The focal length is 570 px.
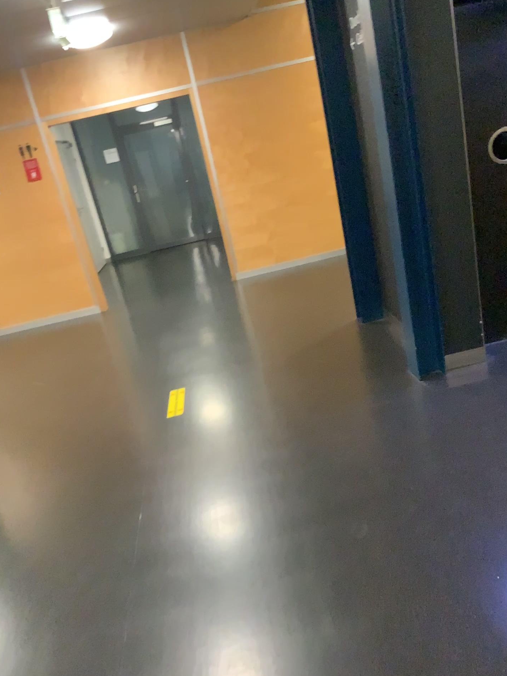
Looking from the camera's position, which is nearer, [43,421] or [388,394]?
[388,394]

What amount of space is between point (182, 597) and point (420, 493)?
3.19 ft

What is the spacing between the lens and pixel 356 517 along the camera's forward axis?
2191mm

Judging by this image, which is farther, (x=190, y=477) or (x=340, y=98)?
(x=340, y=98)

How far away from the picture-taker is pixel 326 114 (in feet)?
12.5

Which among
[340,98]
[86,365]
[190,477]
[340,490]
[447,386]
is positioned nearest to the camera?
[340,490]

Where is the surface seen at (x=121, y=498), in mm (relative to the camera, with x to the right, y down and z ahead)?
(-615, 747, 2659)

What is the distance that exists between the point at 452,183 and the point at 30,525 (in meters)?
2.61

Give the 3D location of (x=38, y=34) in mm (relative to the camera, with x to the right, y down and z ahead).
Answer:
(-1686, -2382, 4444)

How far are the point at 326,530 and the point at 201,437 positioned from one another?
1084mm

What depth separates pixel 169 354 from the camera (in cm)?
441

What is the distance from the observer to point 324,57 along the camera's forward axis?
3.67 metres

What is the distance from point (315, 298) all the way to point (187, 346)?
4.03 feet

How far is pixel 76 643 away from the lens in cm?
191

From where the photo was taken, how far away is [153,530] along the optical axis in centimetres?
238

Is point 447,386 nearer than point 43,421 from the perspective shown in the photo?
Yes

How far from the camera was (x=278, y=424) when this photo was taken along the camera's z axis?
3.03 meters

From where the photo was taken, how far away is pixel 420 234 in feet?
9.64

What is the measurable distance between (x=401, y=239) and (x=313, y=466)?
126 cm

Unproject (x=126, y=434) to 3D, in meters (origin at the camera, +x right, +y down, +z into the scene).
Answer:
(-0.73, 0.56, 3.29)

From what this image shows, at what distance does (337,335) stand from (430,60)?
6.19 ft

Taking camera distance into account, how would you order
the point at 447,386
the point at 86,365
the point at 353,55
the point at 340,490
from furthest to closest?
1. the point at 86,365
2. the point at 353,55
3. the point at 447,386
4. the point at 340,490

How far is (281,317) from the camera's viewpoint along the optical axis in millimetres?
4631
